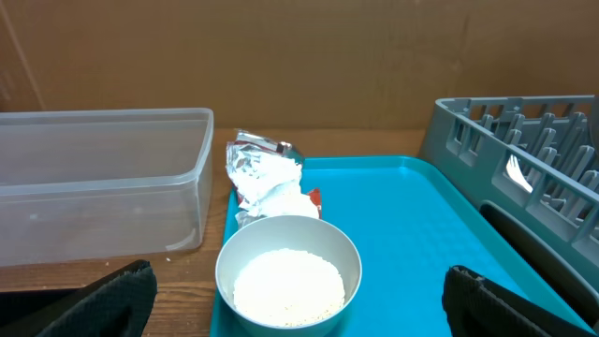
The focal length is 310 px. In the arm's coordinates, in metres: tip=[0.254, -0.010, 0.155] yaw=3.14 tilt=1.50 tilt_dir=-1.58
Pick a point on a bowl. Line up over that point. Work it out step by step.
Bowl: pixel (294, 232)
Spot straight below the gripper: below the picture
Offset right in the picture ≈ 0.000 m
Offset up in the picture ≈ 0.165 m
Picture right, in the arm's axes = (cos(yaw), sin(yaw)) = (cos(3.14), sin(3.14)) = (-1.000, 0.002)
Picture up, in the arm's axes = (-sin(yaw), cos(yaw)) = (-0.002, -1.000)
Move = offset right · picture right + offset up · picture up = 0.000 · (-1.000, 0.002) + 0.165 · (-0.002, -1.000) = (0.000, -0.165) m
Goal = tip + move = (0.254, -0.010) + (0.000, -0.165) = (0.254, -0.175) m
Length of the move = √(0.000² + (-0.165)²) = 0.165 m
Lined up to begin with (within 0.02 m)? 0.165 ≥ 0.02, so no
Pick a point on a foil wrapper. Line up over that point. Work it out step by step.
Foil wrapper: pixel (265, 160)
Spot straight below the gripper: below the picture
Offset right in the picture ≈ -0.039 m
Offset up in the picture ≈ 0.277 m
Picture right, in the arm's axes = (cos(yaw), sin(yaw)) = (cos(3.14), sin(3.14)) = (-1.000, 0.002)
Picture up, in the arm's axes = (-sin(yaw), cos(yaw)) = (-0.002, -1.000)
Move = offset right · picture right + offset up · picture up = -0.039 · (-1.000, 0.002) + 0.277 · (-0.002, -1.000) = (0.038, -0.277) m
Goal = tip + move = (0.254, -0.010) + (0.038, -0.277) = (0.292, -0.287) m
Length of the move = √(0.038² + (-0.277)²) = 0.280 m
Lined up to begin with (within 0.02 m)? 0.280 ≥ 0.02, so no
